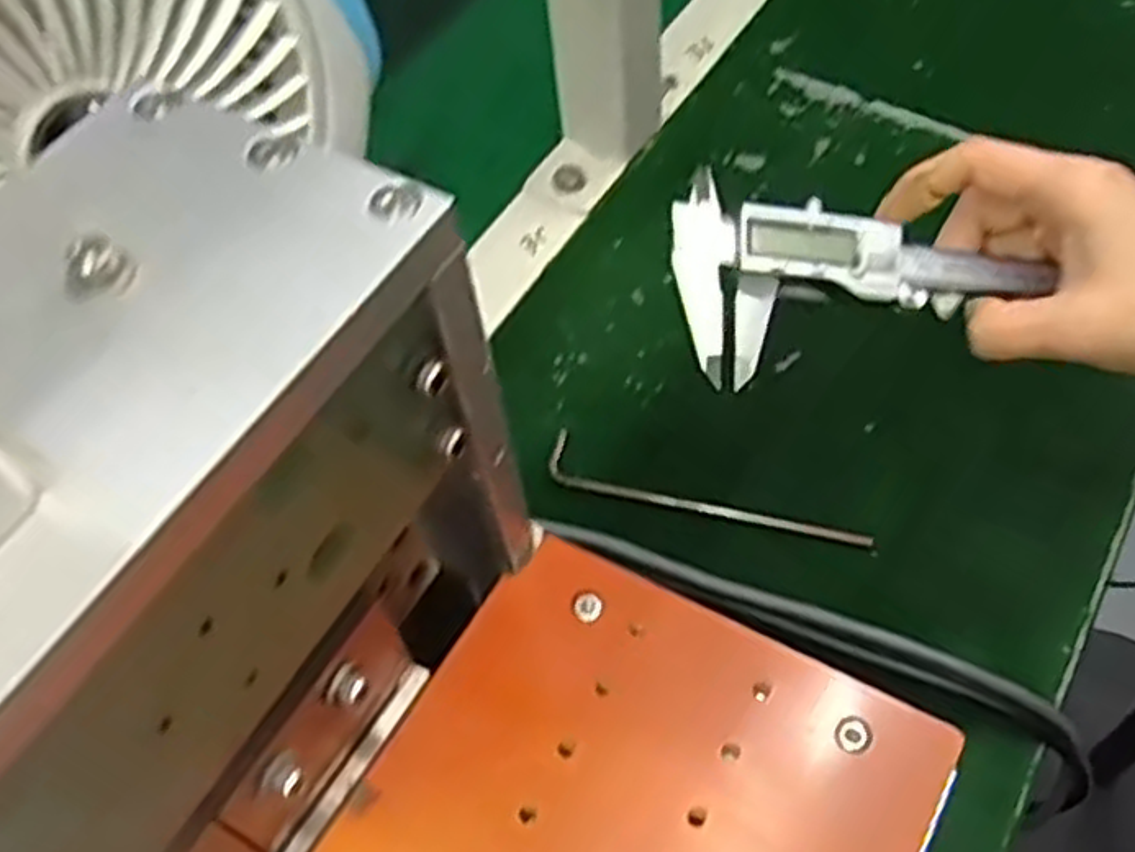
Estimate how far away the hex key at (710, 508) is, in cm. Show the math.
Endpoints: (553, 442), (869, 552)
Real span ≈ 14.5 cm
Apparent span = sqrt((869 - 553)^2 + (552 - 442)^2) = 335 px
Focal length ≈ 1050 px
Distance = focal length * real span / apparent span = 1050 * 14.5 / 335 = 45.4 cm
